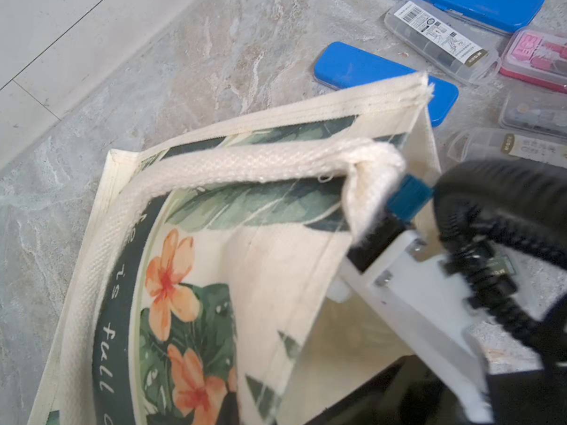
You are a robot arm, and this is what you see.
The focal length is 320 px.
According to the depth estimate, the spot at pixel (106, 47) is 467 mm from the camera.
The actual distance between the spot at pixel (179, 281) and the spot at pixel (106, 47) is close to 494 mm.
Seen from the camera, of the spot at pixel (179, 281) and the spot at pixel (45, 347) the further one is the spot at pixel (45, 347).
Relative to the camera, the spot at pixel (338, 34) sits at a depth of 425 mm.
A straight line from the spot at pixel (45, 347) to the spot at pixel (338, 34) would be 516 mm long.
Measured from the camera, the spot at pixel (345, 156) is 97 mm away.
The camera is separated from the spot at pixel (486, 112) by 360 mm.
